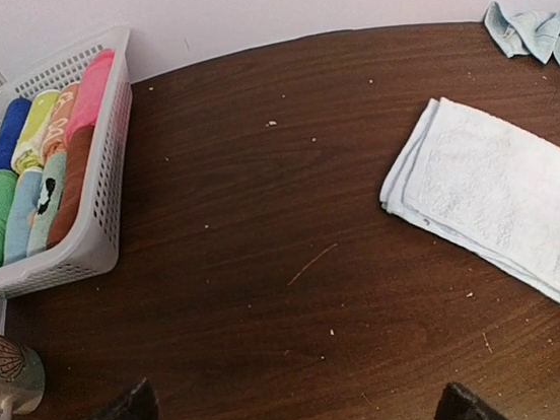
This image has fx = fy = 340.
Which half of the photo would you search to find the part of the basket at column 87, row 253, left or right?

Left

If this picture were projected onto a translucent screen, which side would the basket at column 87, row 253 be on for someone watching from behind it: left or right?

Right

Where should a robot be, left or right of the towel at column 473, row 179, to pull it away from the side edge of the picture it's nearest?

Left

